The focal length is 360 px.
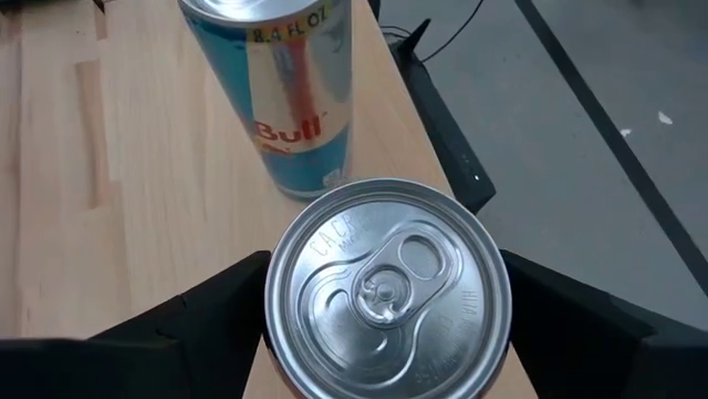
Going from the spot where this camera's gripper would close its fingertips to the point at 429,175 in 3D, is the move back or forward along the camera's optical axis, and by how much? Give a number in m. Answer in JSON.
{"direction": "forward", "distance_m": 0.116}

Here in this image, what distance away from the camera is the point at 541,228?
127.2 cm

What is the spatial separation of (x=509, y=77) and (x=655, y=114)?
0.59m

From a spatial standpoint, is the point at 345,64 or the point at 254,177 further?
the point at 254,177

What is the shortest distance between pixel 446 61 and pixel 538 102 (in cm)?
41.5

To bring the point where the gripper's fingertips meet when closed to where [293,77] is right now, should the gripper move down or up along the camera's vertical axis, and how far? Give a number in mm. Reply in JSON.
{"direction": "up", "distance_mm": 58}

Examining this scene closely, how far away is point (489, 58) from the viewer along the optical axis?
1.54 meters

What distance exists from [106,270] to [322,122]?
32.7 centimetres

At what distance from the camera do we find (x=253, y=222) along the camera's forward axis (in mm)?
215

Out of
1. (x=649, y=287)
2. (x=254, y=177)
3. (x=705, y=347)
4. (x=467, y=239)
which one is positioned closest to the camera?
(x=705, y=347)

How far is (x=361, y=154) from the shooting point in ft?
0.76

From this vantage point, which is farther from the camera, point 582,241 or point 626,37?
point 626,37

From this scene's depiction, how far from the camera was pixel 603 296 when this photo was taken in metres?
0.07

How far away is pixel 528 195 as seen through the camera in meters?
1.32

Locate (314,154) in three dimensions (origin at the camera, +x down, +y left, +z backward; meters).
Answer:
(-0.022, 0.017, -0.163)

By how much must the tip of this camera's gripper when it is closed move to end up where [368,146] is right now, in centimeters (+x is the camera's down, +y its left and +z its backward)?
(-5.5, -0.1, -12.3)

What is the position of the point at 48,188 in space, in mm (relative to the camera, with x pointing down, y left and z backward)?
(-15, 328, -384)

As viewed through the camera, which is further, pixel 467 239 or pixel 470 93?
pixel 470 93

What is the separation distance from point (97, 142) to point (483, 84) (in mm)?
1442

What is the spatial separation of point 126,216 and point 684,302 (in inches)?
63.02

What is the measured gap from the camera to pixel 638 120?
143.0 centimetres

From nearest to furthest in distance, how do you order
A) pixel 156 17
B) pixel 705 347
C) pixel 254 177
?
pixel 705 347, pixel 254 177, pixel 156 17

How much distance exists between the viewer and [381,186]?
93 mm

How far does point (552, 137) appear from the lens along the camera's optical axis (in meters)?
1.40

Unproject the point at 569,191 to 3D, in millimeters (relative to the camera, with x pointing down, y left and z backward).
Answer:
(-43, -809, -1325)

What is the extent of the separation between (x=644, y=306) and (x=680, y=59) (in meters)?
1.11

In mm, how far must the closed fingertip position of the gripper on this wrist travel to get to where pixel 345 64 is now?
73
